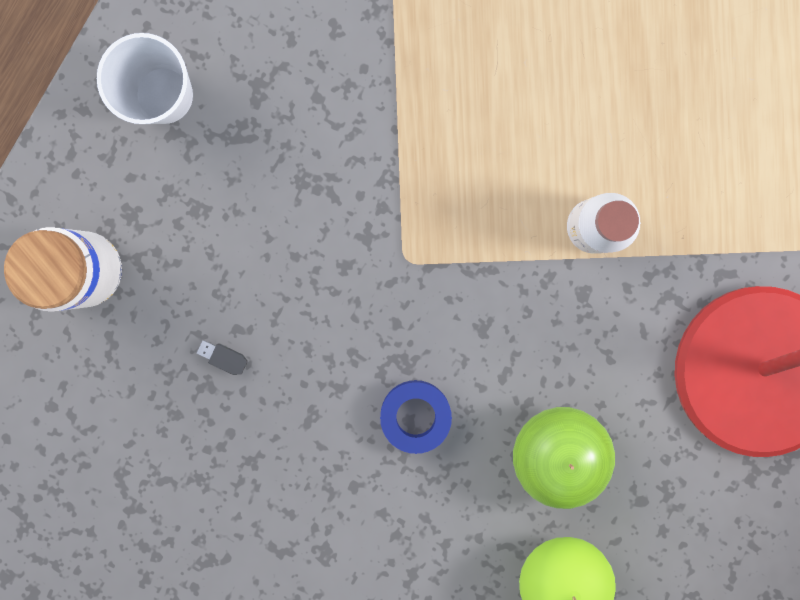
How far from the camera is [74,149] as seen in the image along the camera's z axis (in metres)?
0.952

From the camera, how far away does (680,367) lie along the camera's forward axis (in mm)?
942

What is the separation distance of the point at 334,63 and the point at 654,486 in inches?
17.21

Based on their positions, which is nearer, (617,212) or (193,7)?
(617,212)

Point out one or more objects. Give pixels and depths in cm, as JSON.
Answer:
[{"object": "bottle", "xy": [603, 223], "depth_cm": 84.7}]

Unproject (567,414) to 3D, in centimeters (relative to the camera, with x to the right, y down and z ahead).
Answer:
(13.1, 8.9, 90.5)

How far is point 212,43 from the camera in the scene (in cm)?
95.0

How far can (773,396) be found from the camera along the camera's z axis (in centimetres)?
94.0

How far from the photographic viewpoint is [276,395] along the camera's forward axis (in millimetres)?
958

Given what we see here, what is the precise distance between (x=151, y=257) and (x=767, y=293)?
0.503 meters

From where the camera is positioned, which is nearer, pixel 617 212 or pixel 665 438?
pixel 617 212

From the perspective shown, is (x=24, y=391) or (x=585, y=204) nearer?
(x=585, y=204)

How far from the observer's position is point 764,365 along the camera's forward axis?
0.927 m

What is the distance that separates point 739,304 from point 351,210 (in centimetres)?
32.4

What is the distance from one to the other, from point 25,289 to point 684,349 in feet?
1.687

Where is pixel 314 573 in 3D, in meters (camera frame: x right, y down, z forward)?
(-0.071, 0.227, 0.962)

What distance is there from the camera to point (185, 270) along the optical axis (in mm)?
955

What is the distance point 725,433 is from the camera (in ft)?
3.087
